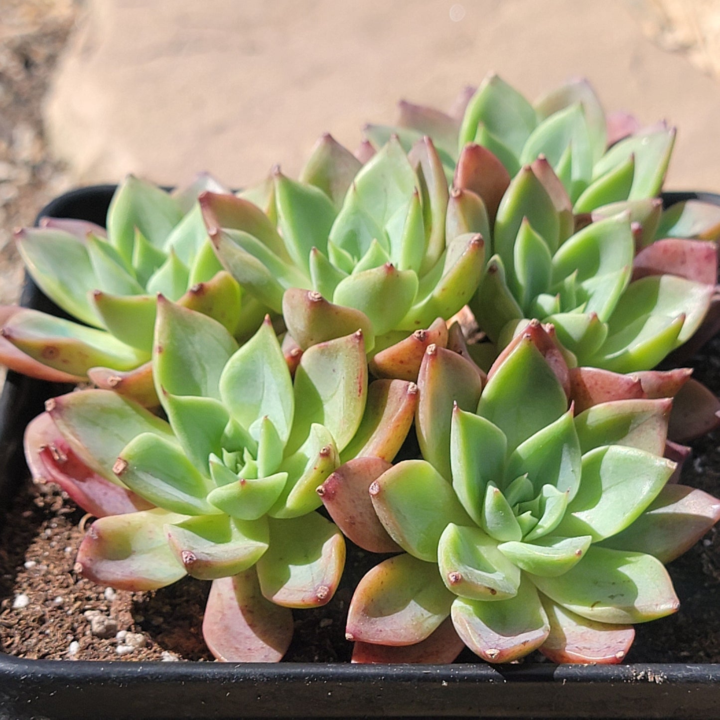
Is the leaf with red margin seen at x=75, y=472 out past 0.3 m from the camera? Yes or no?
No.

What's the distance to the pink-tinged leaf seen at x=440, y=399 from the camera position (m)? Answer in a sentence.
Its depth is about 0.221 m.

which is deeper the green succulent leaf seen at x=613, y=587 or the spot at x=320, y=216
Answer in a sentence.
The farther one is the spot at x=320, y=216.

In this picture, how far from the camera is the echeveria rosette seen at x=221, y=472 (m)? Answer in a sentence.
It's about 0.225 m away.

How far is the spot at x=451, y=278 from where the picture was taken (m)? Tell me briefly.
About 0.232 m from the camera.

